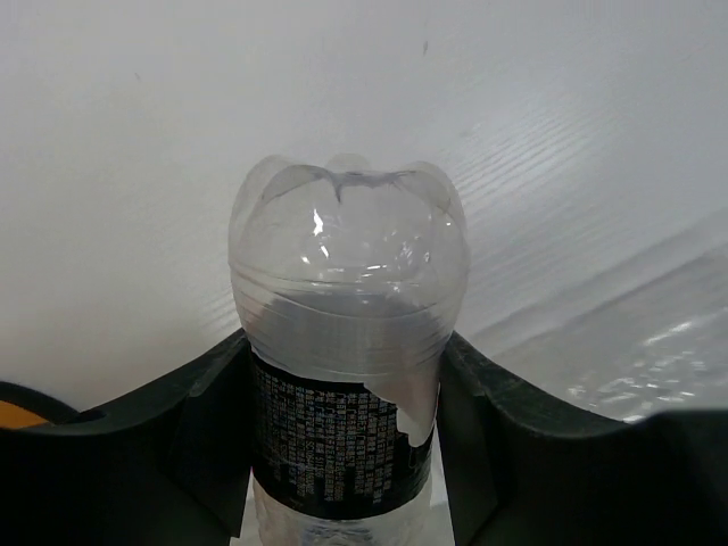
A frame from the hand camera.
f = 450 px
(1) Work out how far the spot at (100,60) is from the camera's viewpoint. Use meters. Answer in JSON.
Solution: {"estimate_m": 0.242}
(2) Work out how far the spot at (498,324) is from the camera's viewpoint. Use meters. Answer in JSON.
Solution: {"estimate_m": 0.245}
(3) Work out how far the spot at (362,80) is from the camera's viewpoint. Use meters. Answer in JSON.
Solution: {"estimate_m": 0.237}
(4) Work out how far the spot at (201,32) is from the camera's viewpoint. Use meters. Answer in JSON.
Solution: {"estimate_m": 0.238}
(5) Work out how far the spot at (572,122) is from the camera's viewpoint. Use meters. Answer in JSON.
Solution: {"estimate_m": 0.235}
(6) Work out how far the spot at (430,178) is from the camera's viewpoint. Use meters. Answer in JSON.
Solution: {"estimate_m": 0.239}
